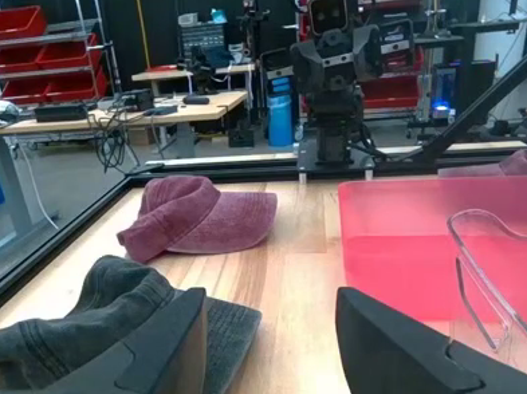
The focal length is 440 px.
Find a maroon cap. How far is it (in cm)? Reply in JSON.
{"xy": [199, 219], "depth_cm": 53.1}
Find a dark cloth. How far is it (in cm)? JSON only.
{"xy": [38, 350], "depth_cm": 29.0}
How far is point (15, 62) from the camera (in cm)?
355.7
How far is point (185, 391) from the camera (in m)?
0.081
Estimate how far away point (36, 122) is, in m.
2.042
